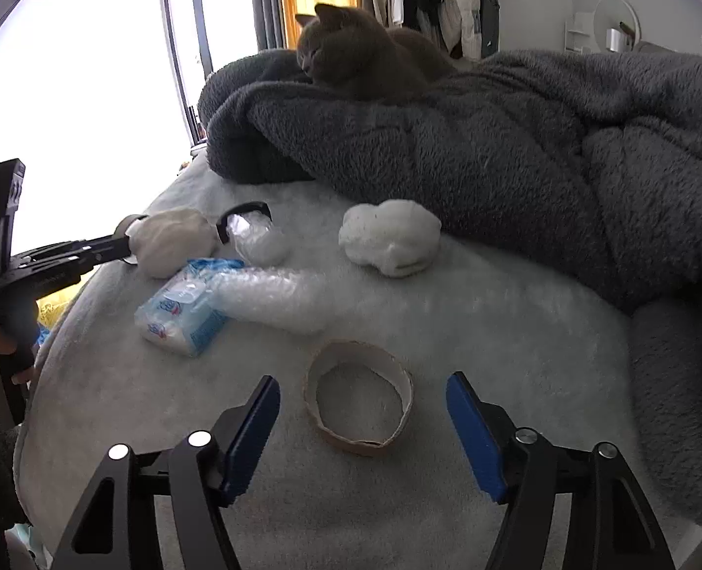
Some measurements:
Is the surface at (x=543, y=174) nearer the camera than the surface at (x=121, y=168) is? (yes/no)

Yes.

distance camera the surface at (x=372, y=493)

10.2 cm.

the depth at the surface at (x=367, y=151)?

24.4 cm.

